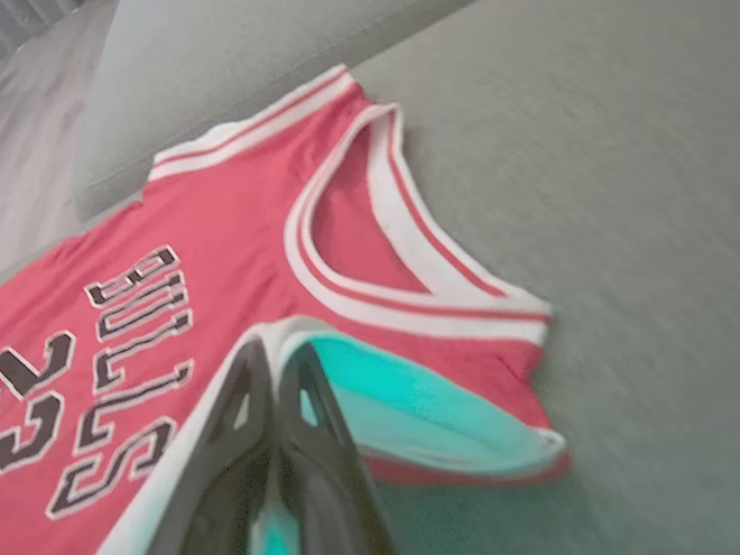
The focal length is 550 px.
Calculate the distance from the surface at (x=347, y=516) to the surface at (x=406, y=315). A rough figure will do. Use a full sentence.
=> Between the surface at (x=347, y=516) and the surface at (x=406, y=315), the distance is 15 centimetres.
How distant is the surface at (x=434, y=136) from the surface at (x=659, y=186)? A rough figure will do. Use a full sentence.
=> Measured in 3D, the distance from the surface at (x=659, y=186) to the surface at (x=434, y=136) is 11 centimetres.
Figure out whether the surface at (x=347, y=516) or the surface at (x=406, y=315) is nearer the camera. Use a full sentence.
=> In the depth comparison of the surface at (x=406, y=315) and the surface at (x=347, y=516), the closer one is the surface at (x=347, y=516).
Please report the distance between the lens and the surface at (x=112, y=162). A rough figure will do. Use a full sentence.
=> The surface at (x=112, y=162) sits 56 centimetres from the camera.
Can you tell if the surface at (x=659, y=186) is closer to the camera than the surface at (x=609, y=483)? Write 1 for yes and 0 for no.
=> 0
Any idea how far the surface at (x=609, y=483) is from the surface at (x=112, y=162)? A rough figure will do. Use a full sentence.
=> The surface at (x=609, y=483) and the surface at (x=112, y=162) are 55 centimetres apart.
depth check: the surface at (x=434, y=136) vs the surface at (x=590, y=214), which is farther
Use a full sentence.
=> Between the surface at (x=434, y=136) and the surface at (x=590, y=214), the object deeper in the scene is the surface at (x=434, y=136).
